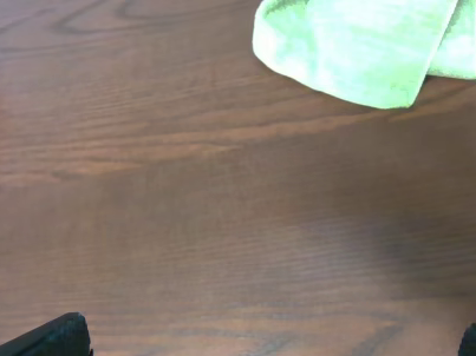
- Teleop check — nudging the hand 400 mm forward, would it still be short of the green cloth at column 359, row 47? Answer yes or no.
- No
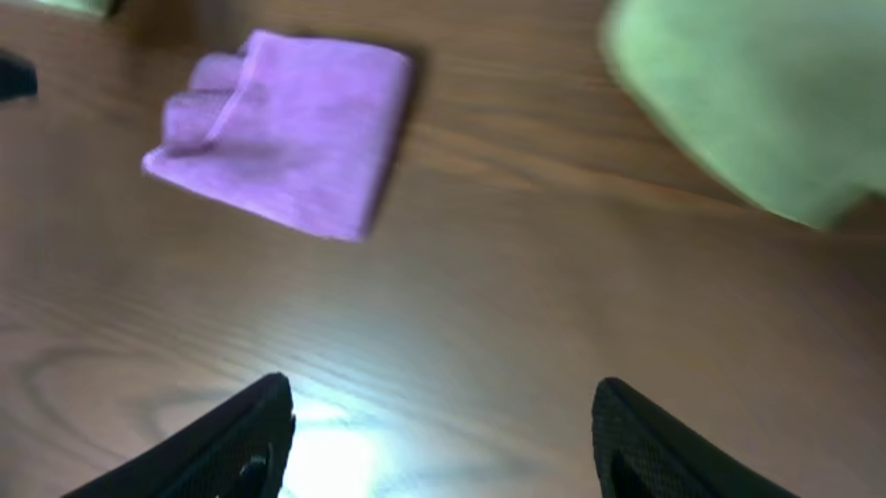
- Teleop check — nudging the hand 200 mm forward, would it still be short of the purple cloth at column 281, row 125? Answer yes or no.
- Yes
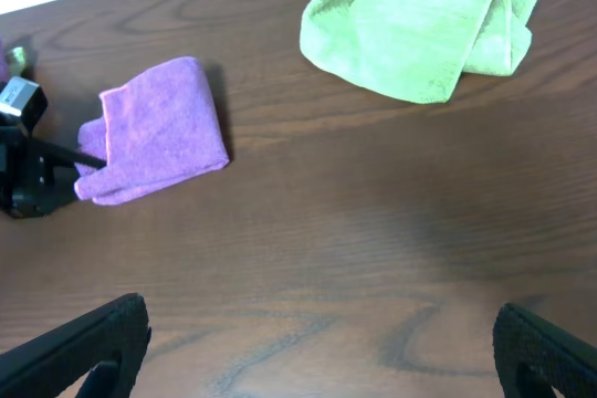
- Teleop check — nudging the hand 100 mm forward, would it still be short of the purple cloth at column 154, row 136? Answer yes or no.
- Yes
